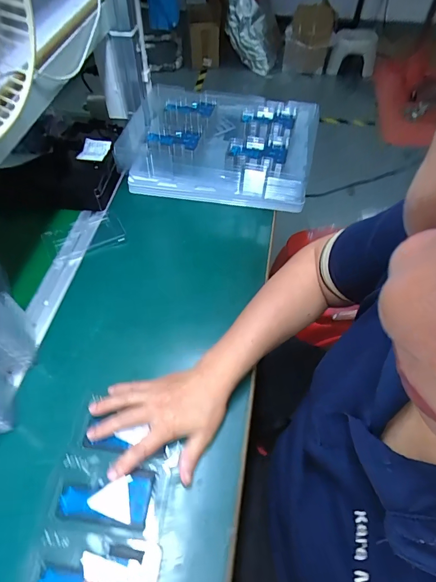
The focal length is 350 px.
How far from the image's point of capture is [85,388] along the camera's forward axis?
1.417ft

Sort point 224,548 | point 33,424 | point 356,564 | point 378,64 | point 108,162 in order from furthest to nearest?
point 378,64
point 108,162
point 33,424
point 224,548
point 356,564

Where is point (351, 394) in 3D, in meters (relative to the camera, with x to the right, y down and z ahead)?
(0.104, 0.082, 0.273)

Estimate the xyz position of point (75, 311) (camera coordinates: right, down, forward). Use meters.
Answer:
(-0.211, 0.032, 0.514)

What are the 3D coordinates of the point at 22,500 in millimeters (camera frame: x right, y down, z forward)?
(-210, 225, 351)

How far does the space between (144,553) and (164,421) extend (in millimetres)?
129

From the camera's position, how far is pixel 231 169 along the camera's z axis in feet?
1.989

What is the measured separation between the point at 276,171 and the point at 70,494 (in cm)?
53.8

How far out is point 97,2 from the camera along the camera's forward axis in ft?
2.006

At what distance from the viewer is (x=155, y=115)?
774mm

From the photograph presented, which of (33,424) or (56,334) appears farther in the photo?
(56,334)

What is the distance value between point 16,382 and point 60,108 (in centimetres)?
60.8

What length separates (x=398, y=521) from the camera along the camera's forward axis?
0.549ft

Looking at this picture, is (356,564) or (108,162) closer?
(356,564)

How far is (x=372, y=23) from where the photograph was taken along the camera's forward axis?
7.319 ft

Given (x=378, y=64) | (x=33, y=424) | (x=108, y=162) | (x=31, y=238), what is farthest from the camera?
(x=378, y=64)

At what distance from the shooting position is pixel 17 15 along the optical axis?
1.121 feet

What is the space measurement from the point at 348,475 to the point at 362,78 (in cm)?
234.6

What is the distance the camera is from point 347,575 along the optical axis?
20.5 cm

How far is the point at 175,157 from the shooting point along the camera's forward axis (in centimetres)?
60.7

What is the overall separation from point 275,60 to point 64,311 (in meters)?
2.151

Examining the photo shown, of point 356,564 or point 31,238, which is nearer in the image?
point 356,564

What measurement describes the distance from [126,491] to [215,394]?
142mm
